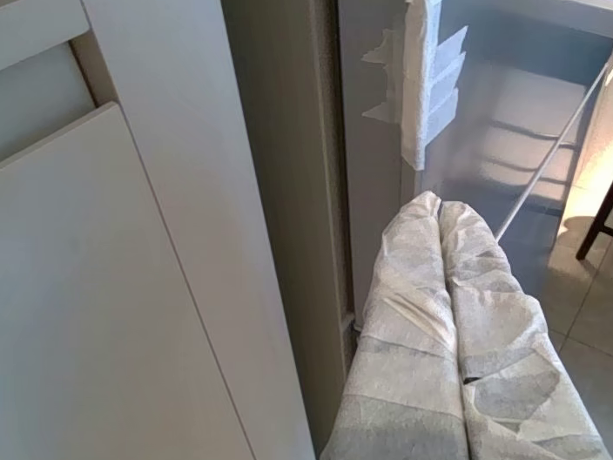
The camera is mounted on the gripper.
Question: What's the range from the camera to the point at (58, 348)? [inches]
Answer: ~11.9in

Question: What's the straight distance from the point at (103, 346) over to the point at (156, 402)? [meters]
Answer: ~0.075m

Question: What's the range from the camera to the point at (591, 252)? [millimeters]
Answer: ~1522mm

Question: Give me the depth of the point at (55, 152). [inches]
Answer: ~10.3in

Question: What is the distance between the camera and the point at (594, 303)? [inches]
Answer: ~55.4in

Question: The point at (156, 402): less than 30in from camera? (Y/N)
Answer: Y

